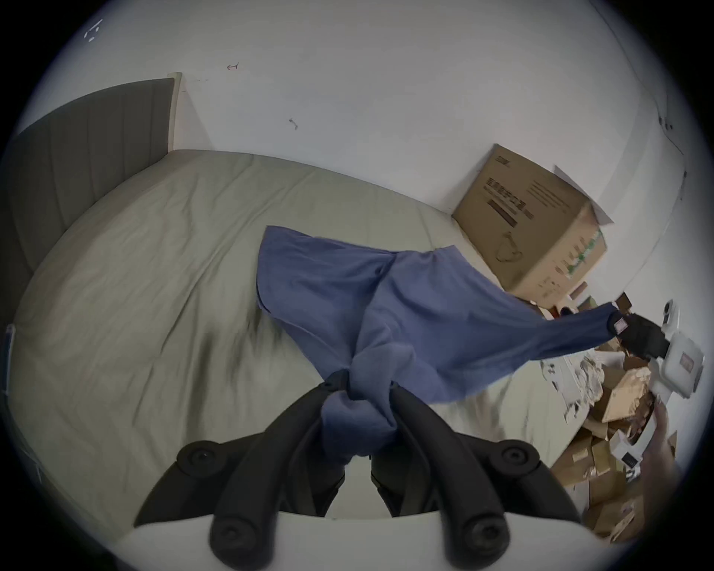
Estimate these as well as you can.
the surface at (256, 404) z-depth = 20.2 cm.
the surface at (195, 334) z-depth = 22.2 cm.
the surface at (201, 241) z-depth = 32.7 cm.
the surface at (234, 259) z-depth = 32.9 cm.
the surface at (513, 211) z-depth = 70.5 cm.
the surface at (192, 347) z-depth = 20.9 cm.
